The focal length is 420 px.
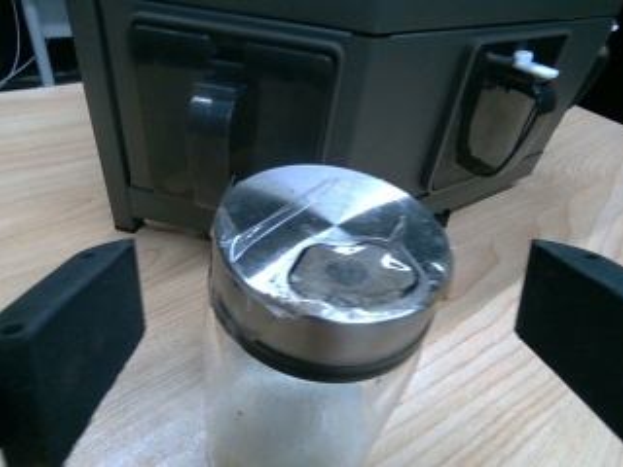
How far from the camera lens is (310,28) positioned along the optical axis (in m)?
0.121

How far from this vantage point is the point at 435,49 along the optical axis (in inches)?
5.59

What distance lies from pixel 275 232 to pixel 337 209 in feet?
0.046

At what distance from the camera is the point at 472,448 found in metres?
0.142

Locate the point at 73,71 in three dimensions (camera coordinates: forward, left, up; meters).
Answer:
(1.978, 1.160, 0.790)

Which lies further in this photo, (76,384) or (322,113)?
(322,113)

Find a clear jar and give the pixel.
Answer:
(318, 322)

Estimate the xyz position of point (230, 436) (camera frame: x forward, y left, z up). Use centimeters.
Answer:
(9.3, 1.8, -4.6)

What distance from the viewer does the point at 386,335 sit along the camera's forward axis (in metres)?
0.067

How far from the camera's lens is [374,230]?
7.9cm

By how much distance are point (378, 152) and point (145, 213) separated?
0.101 metres

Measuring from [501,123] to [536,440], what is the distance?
0.123 metres

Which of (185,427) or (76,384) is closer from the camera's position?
(76,384)

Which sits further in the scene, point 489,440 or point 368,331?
point 489,440

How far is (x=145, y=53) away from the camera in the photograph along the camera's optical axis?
131mm

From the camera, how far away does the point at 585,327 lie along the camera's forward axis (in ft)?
0.254

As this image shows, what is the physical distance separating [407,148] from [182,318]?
0.109 metres

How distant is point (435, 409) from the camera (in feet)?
0.492
